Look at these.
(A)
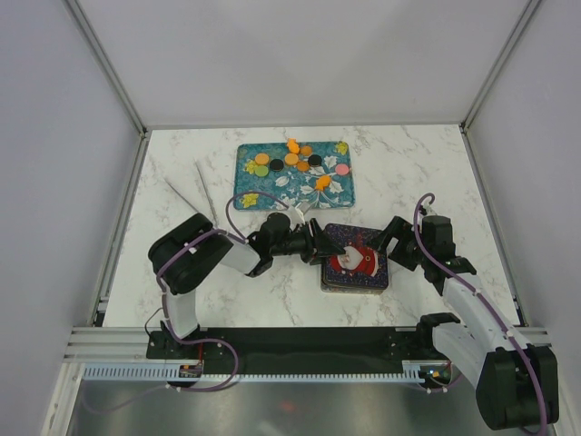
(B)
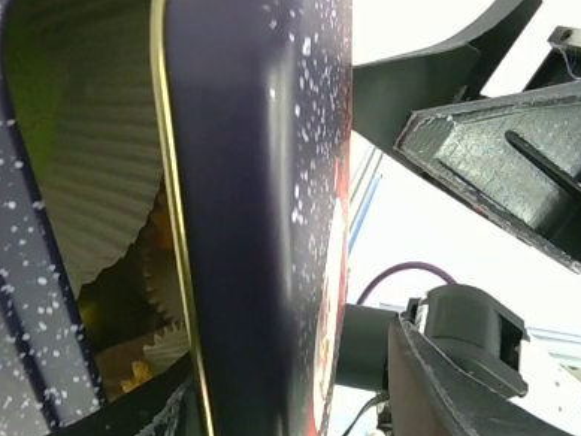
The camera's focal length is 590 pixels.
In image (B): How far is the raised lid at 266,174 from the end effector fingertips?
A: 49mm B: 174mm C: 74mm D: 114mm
C: 74mm
